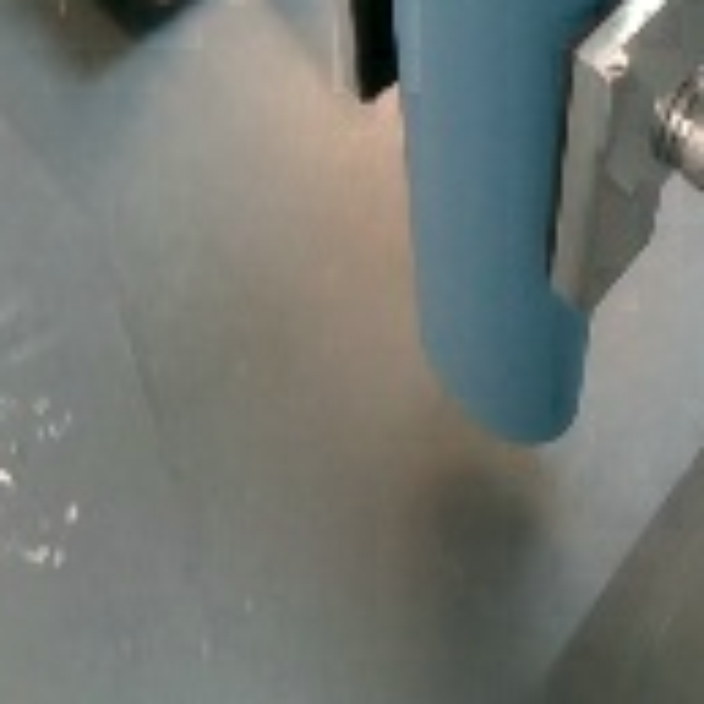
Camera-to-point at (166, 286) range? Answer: 24.9 cm
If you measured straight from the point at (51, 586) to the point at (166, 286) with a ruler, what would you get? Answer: 6.9 cm
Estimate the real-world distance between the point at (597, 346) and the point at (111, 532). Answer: 12.9 cm
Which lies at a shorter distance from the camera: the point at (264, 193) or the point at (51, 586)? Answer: The point at (51, 586)
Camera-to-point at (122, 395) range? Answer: 23.5 cm
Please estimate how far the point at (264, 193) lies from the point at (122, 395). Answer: 6.1 cm
